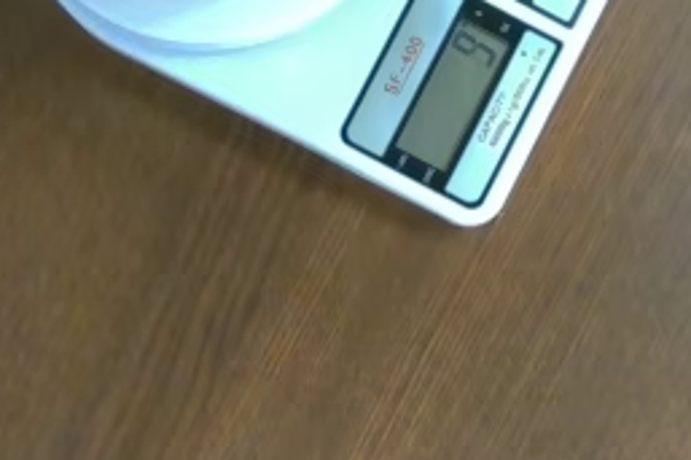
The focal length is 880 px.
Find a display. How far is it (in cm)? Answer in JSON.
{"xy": [469, 65], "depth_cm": 30.8}
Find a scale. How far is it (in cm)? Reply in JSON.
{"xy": [391, 55], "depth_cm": 30.7}
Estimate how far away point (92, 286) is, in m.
0.330
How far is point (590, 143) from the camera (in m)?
0.321
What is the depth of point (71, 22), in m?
0.340
